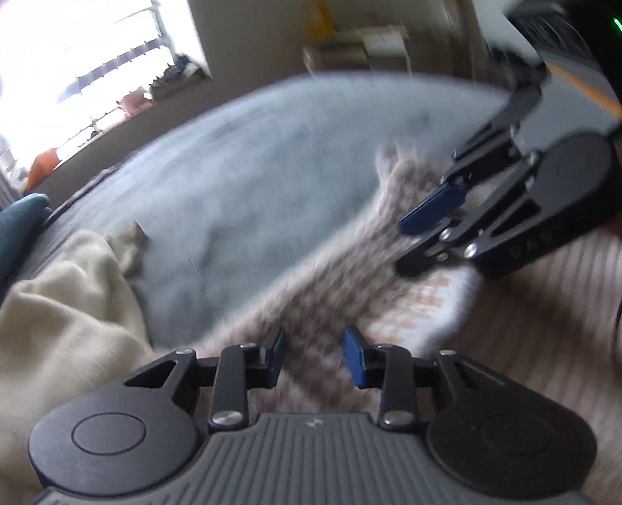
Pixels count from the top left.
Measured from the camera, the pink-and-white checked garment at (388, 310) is 5.6 in away.
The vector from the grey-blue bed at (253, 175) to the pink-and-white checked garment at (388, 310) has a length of 10.2 in.
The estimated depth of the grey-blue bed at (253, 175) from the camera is 13.2 in.
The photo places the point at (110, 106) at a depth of 60.5 in.
